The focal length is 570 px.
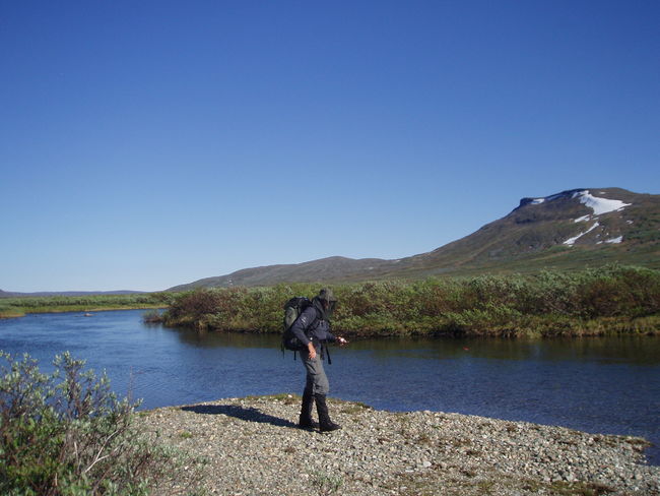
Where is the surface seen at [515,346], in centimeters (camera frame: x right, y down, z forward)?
(982, 519, 2997)

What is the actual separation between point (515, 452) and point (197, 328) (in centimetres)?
4432

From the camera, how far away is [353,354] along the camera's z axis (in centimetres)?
3031

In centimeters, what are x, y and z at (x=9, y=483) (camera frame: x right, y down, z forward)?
(-266, 195, 470)

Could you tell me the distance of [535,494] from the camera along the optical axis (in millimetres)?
8461

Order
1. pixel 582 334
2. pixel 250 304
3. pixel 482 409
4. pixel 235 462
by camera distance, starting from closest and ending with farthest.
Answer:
pixel 235 462
pixel 482 409
pixel 582 334
pixel 250 304

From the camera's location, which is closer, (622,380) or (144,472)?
(144,472)

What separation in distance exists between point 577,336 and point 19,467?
31.6 m

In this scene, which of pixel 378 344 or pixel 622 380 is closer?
pixel 622 380

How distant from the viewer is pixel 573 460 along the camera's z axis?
10.2 meters

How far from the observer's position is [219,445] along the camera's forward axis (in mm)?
11281

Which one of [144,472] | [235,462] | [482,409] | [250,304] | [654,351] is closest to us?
[144,472]

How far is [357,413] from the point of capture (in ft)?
47.3

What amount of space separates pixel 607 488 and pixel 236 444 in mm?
6713

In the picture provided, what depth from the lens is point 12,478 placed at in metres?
4.73

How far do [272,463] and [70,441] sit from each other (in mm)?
5415

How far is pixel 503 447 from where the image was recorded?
11.1 metres

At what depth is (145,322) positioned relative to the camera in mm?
61312

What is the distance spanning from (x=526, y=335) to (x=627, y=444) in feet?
72.6

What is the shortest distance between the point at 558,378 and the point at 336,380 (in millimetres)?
8233

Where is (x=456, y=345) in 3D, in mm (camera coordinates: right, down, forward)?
(7129, 5469, 31891)

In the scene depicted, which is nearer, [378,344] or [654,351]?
[654,351]

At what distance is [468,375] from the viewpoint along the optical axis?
72.4 ft
